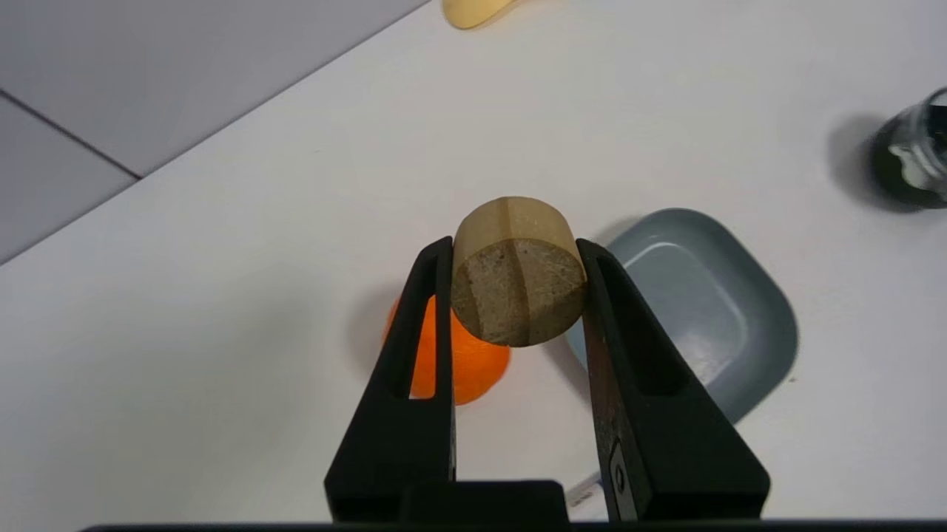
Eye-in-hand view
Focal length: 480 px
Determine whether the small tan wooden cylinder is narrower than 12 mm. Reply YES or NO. NO.
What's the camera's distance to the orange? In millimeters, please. 250 mm.
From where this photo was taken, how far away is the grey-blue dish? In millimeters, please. 322 mm.
